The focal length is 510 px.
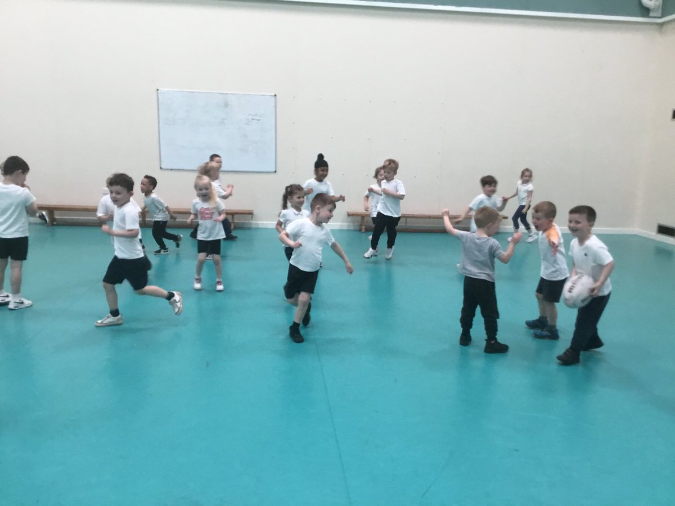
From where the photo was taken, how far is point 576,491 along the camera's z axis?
2760 mm

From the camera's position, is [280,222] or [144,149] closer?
[280,222]

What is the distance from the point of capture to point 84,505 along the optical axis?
2.51 metres

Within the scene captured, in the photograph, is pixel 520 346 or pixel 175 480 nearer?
pixel 175 480

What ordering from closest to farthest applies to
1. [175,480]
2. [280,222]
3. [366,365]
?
[175,480]
[366,365]
[280,222]

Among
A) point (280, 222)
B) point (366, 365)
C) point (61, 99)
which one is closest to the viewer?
point (366, 365)

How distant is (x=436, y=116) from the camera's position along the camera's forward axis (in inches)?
422

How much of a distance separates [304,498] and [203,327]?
2.59 meters

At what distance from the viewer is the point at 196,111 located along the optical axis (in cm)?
1021

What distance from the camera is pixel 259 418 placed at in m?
3.35

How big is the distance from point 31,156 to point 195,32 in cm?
402

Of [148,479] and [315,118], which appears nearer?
[148,479]

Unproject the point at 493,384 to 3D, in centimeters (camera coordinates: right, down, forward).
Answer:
(120, 101, 395)

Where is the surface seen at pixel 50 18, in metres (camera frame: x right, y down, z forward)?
(-5.40, -4.43, 9.70)

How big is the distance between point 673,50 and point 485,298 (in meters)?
9.41

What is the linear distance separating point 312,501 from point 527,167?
32.7 ft

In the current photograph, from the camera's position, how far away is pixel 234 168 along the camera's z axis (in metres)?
10.5

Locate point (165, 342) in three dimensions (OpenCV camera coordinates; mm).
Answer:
(-1507, 784, 4500)

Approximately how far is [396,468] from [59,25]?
10.4 m

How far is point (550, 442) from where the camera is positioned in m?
3.20

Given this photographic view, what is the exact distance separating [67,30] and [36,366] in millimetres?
8239

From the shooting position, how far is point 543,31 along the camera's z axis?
10.6 metres

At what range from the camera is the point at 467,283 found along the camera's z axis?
449 centimetres
